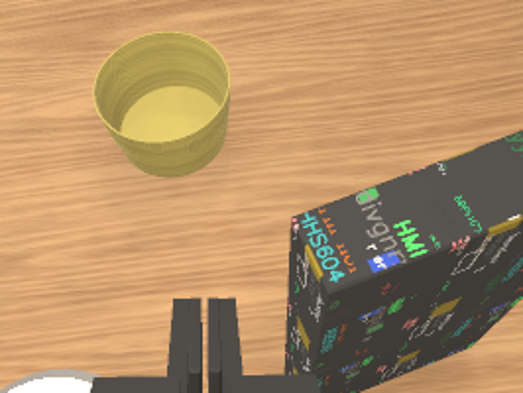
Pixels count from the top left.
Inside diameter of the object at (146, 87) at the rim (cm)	7.8
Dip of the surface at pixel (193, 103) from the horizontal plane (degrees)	0
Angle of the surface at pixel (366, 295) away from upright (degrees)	0
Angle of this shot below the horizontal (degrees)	61
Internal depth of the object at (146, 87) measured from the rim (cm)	4.3
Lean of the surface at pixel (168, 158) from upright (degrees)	7
